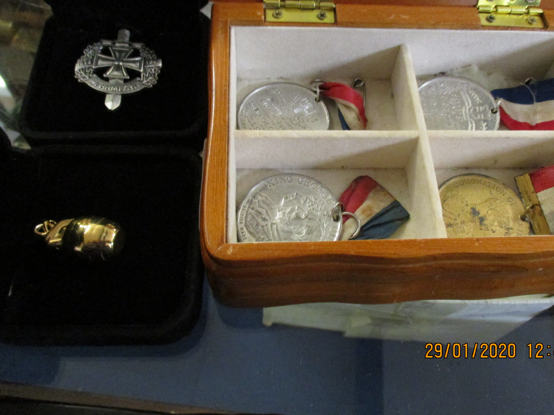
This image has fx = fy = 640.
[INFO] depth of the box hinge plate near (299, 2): 21.0 centimeters.
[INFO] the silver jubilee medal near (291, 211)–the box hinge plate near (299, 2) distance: 6.9 centimeters.
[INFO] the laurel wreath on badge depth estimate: 23.6 centimeters.
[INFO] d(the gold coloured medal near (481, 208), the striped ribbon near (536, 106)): 4.4 centimeters.
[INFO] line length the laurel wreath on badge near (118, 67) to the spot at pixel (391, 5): 10.2 centimeters.
